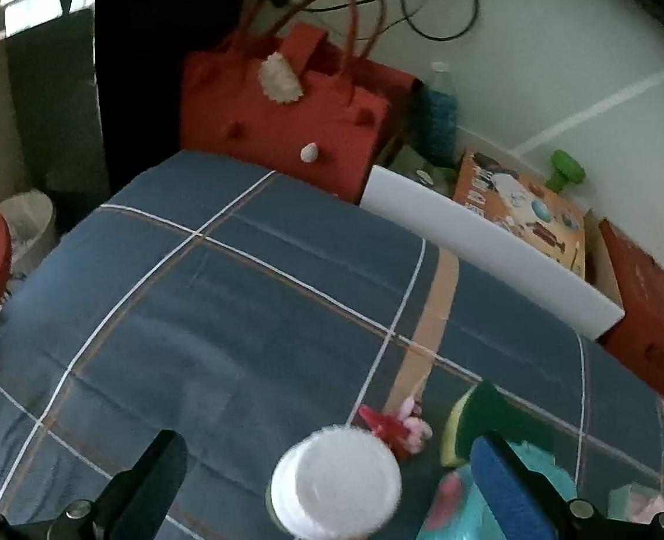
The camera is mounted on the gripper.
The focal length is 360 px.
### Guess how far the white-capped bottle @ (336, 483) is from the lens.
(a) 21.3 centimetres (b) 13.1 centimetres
b

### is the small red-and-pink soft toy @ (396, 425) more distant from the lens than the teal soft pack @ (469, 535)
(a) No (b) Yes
b

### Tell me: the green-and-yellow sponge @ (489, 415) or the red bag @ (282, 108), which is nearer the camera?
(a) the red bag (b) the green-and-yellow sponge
b

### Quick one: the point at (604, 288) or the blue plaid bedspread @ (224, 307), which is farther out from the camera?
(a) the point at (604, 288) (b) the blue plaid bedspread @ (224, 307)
a

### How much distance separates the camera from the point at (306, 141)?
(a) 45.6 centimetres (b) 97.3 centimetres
a

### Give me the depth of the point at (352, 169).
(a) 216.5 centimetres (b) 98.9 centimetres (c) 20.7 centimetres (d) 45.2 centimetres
d

